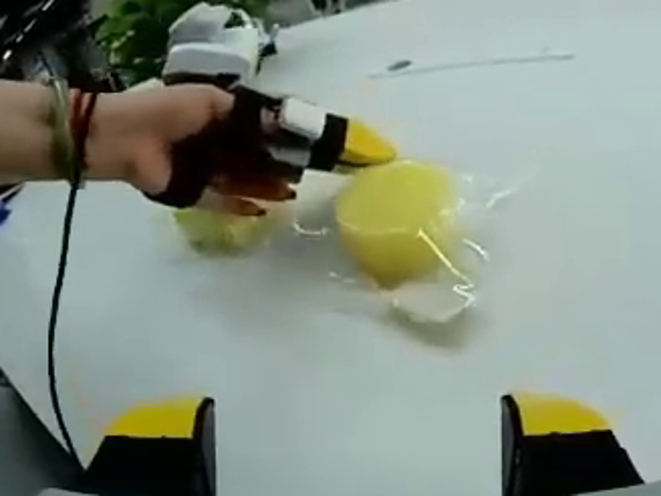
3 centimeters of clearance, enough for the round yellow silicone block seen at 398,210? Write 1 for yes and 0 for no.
0
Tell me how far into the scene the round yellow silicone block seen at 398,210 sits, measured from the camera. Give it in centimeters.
26.2 centimeters
